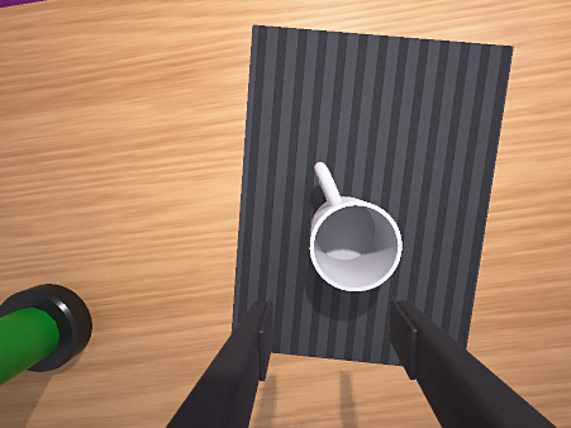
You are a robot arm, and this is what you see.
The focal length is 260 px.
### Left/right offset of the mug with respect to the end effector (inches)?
1.5 inches to the right

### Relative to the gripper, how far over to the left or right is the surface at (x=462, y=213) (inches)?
5.9 inches to the right

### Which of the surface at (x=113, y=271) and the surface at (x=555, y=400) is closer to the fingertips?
the surface at (x=113, y=271)

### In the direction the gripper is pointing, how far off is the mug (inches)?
about 6.4 inches

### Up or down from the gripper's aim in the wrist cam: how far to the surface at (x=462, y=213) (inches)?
1.0 inches up

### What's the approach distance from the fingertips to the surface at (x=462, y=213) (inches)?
about 6.5 inches

